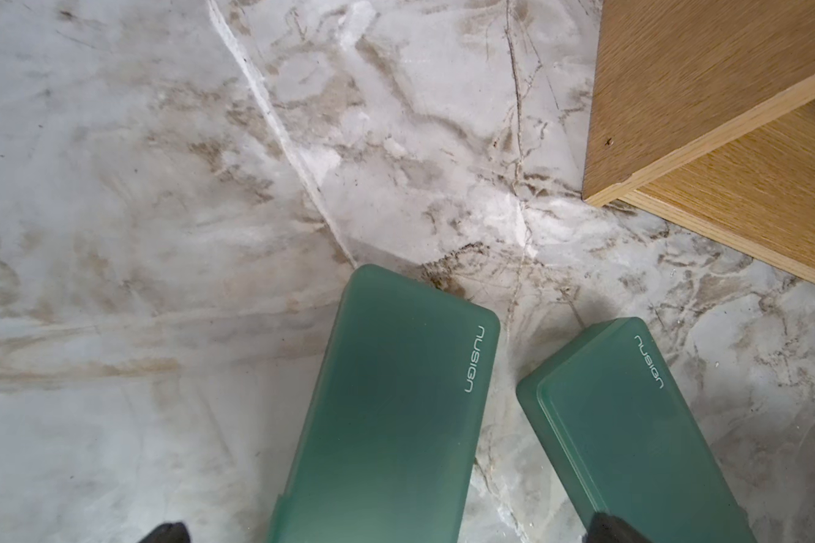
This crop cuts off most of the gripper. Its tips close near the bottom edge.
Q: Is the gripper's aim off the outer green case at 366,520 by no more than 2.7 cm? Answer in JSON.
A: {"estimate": false}
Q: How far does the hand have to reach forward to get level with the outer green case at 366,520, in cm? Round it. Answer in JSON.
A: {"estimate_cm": 4}
